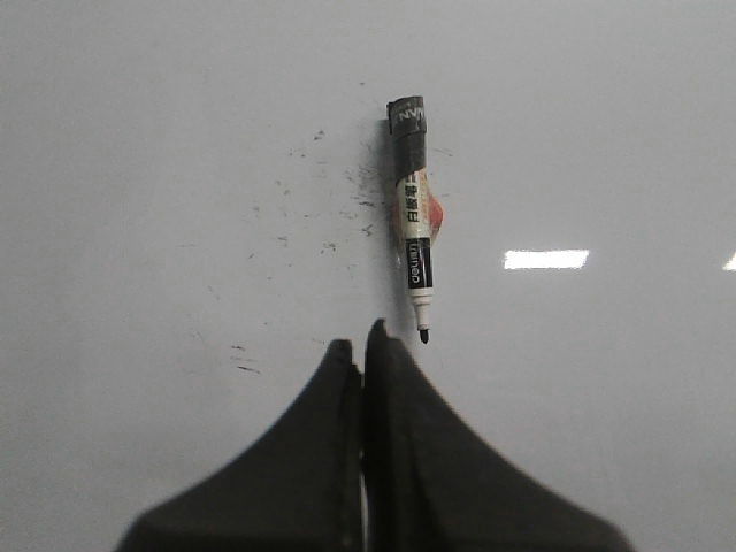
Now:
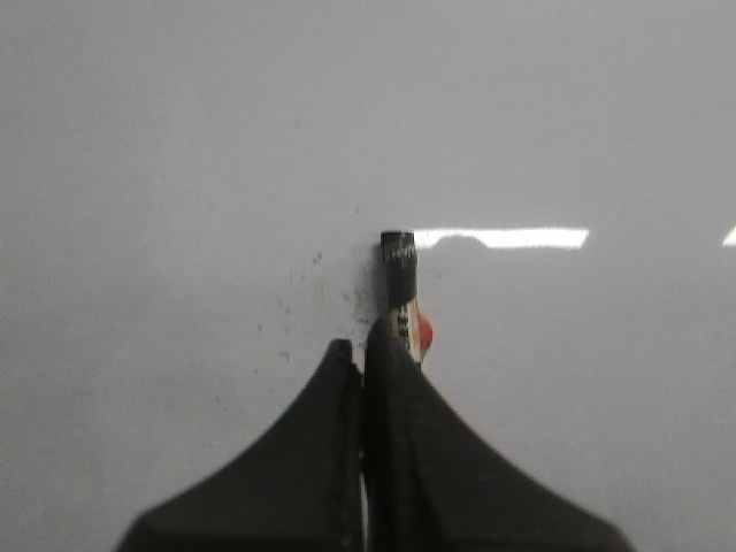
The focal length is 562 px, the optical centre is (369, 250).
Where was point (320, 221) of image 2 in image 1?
[321, 96]
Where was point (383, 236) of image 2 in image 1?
[390, 105]
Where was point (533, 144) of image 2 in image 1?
[549, 15]
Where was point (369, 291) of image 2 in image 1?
[375, 171]
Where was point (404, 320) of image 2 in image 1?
[412, 190]
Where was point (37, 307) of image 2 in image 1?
[15, 185]
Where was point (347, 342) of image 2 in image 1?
on the gripper
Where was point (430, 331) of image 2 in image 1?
[440, 213]
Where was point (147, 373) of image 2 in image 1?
[133, 256]
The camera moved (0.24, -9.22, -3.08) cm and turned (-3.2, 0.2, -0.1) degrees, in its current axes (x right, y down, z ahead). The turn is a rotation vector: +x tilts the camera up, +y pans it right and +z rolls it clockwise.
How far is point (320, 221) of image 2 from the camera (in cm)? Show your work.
Same point in image 1: (321, 96)
Lens distortion: small
Without the rotation = (321, 96) rotated by (3.2, -0.2, 0.1) degrees = (318, 62)
Shift in y = 62 - 221 = -159 px
Pixels from centre = 62 - 250 = -188 px
Depth = (focal length * move down - pixels from centre * move ahead) / shift = (562 * (-9.22) - (-188) * (-3.08)) / (-159) = (-5181.64 - 579.04) / (-159) = -5760.68 / (-159) = 36.2 cm
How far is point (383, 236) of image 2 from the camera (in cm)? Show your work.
Same point in image 1: (390, 105)
Lens distortion: small
Without the rotation = (390, 105) rotated by (3.2, -0.2, 0.1) degrees = (389, 71)
Shift in y = 71 - 236 = -165 px
Pixels from centre = 71 - 250 = -179 px
Depth = (focal length * move down - pixels from centre * move ahead) / shift = (562 * (-9.22) - (-179) * (-3.08)) / (-165) = (-5181.64 - 551.32) / (-165) = -5732.96 / (-165) = 34.7 cm
